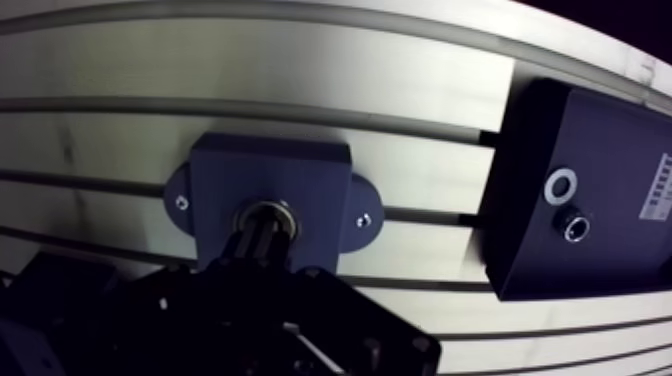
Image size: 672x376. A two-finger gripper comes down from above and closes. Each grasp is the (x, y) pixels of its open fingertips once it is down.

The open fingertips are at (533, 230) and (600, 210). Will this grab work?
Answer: Yes

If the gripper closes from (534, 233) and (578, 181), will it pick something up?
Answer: No

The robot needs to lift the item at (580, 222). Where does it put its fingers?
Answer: [[547, 244], [590, 196]]

